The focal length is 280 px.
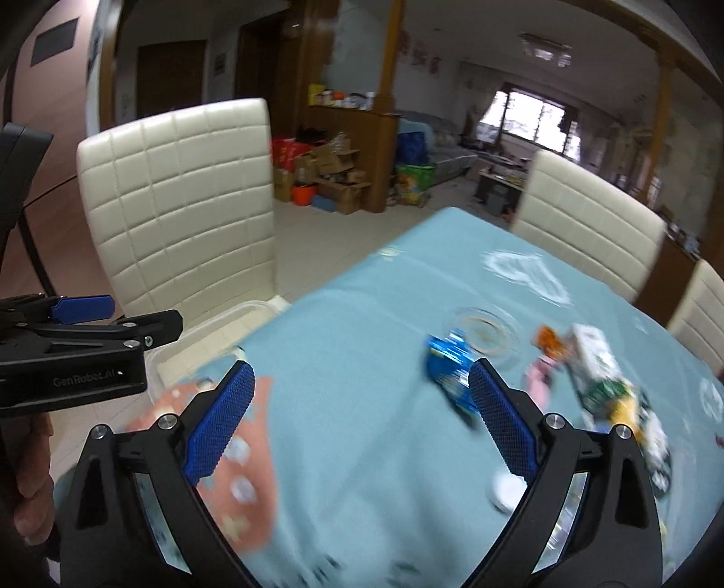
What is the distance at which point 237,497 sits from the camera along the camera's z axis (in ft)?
0.427

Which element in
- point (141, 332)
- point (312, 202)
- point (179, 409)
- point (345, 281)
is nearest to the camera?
point (141, 332)

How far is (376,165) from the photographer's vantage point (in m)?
2.127

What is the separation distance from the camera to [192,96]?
2.649 m

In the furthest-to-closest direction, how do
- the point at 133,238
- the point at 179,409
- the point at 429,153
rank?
the point at 429,153, the point at 133,238, the point at 179,409

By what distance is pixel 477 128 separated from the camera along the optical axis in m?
4.712

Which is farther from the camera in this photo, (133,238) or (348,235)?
(348,235)

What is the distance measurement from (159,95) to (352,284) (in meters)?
4.108

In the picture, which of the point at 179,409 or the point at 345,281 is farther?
the point at 345,281

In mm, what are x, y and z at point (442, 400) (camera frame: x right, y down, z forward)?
(68, 94, 217)

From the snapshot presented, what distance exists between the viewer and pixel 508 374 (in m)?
0.242

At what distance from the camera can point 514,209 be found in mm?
2791

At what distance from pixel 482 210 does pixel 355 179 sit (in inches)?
62.52

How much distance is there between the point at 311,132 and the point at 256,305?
85.68 inches

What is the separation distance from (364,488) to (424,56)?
489.6 cm

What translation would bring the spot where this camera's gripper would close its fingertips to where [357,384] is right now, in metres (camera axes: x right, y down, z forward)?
(-0.004, 0.042, 0.092)

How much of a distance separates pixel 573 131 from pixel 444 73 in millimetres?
2751

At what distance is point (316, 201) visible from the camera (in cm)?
231.8

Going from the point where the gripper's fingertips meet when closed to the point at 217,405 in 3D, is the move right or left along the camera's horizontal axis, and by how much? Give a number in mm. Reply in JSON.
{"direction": "left", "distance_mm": 48}

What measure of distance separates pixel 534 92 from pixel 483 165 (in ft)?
7.510

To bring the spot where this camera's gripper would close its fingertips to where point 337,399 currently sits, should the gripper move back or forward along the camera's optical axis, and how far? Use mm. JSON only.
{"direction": "forward", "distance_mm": 79}

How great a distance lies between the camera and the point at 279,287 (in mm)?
1476

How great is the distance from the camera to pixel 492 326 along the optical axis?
0.295 meters

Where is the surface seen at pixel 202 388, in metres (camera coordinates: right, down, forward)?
(-0.132, 0.082, 0.195)

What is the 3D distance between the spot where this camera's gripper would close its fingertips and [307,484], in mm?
102

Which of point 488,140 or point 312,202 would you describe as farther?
point 488,140

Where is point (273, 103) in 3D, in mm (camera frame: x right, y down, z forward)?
(-895, -1905, 2283)
